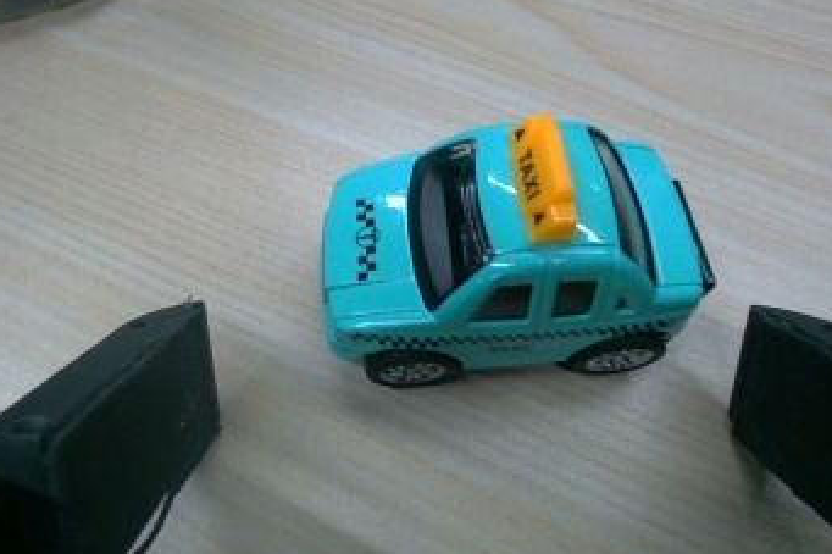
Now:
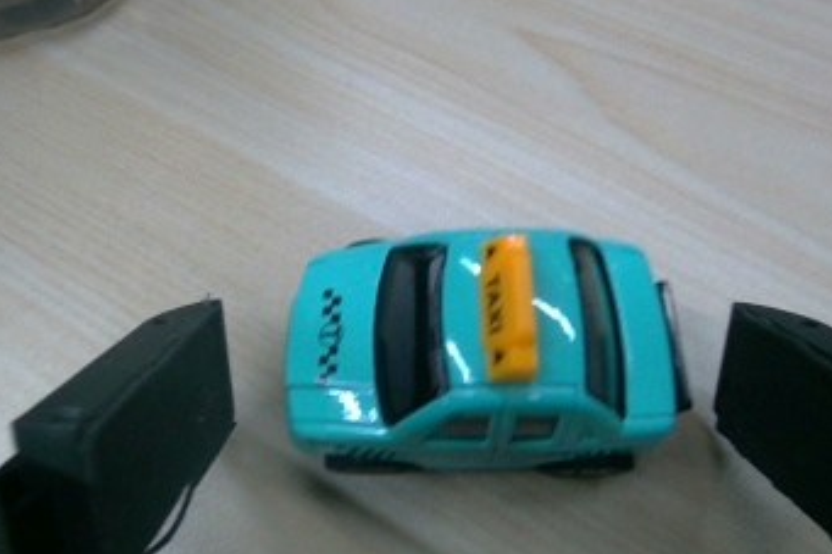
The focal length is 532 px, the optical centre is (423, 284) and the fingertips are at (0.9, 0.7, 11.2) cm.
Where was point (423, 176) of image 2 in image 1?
[431, 122]
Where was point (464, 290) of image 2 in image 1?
[497, 172]
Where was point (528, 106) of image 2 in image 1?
[524, 57]
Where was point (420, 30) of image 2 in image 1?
out of view
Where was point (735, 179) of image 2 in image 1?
[723, 109]
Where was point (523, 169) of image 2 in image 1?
[525, 111]
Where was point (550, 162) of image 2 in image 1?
[550, 103]
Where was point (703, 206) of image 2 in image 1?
[697, 133]
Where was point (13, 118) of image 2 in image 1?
[24, 93]
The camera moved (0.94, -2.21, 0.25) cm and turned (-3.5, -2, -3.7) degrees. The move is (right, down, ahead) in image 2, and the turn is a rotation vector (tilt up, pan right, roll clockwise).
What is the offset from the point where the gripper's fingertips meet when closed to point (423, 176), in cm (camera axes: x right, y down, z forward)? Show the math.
Match in image 1: (431, 122)
Lens distortion: small
Without the rotation = (431, 122) rotated by (3.5, 2, 3.7) degrees = (462, 87)
Shift in y = 87 − 176 = -89 px
Pixels from centre = 87 − 284 = -197 px
Depth = (focal length × move down − pixels from centre × move ahead) / shift = (532 × (-2.21) − (-197) × 0.25) / (-89) = (-1175.72 − (-49.25)) / (-89) = -1126.47 / (-89) = 12.7 cm
Right of the camera = (x − centre x) × depth / focal length = (423 − 423) × 12.7 / 532 = 0.0 cm
Down from the camera = (y − centre y) × depth / focal length = (176 − 284) × 12.7 / 532 = -2.6 cm
From the fingertips = (right, down, depth) − fingertips = (0.0, -2.6, 12.7) − (0.9, 0.7, 11.2) = (-0.9, -3.3, 1.5) cm
Would closing now pinch that exact spot? no
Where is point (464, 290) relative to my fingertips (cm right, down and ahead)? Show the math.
Match in image 1: (497, 172)
Lens distortion: small
Without the rotation = (497, 172) rotated by (3.5, 2, 3.7) degrees = (526, 143)
Shift in y = 143 − 290 = -147 px
Pixels from centre = 143 − 284 = -141 px
Depth = (focal length × move down − pixels from centre × move ahead) / shift = (532 × (-2.21) − (-141) × 0.25) / (-147) = (-1175.72 − (-35.25)) / (-147) = -1140.47 / (-147) = 7.8 cm
Right of the camera = (x − centre x) × depth / focal length = (464 − 423) × 7.8 / 532 = 0.6 cm
Down from the camera = (y − centre y) × depth / focal length = (290 − 284) × 7.8 / 532 = 0.1 cm
From the fingertips = (right, down, depth) − fingertips = (0.6, 0.1, 7.8) − (0.9, 0.7, 11.2) = (-0.3, -0.6, -3.4) cm
Would closing now pinch that exact spot? maybe
